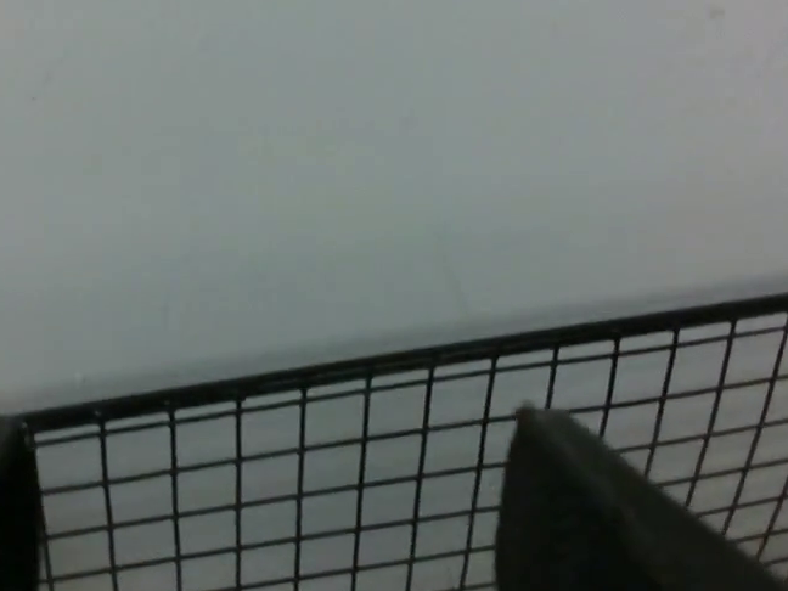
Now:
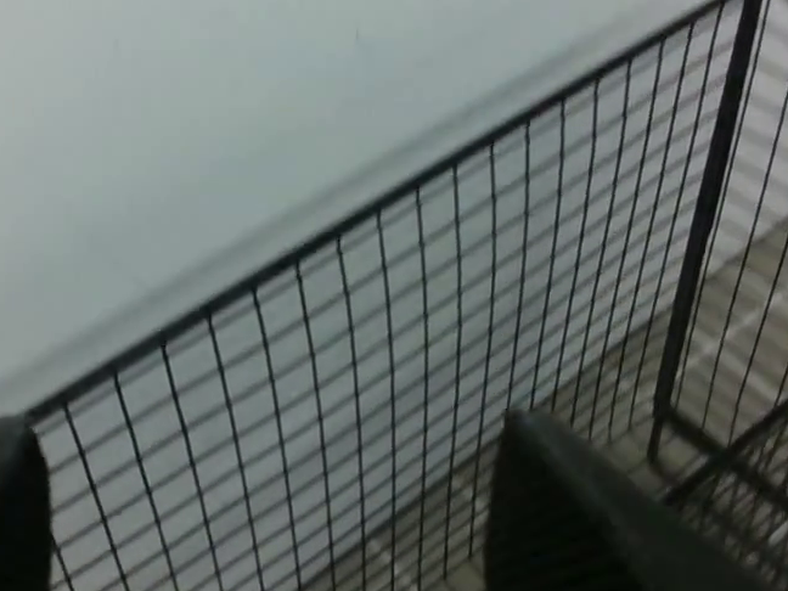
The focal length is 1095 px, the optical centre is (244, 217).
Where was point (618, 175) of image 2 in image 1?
out of view
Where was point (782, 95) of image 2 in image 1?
out of view
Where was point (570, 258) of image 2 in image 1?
out of view
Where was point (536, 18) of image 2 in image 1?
out of view
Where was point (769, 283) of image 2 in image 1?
out of view
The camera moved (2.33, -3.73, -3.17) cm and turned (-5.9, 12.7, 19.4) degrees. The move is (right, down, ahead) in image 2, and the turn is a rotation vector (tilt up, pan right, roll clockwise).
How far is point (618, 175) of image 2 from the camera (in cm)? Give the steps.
Same point in image 1: out of view, so can't triangulate
Depth ≈ 40.6 cm
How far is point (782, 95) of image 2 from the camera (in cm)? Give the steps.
Same point in image 1: out of view, so can't triangulate
Depth ≈ 45.4 cm
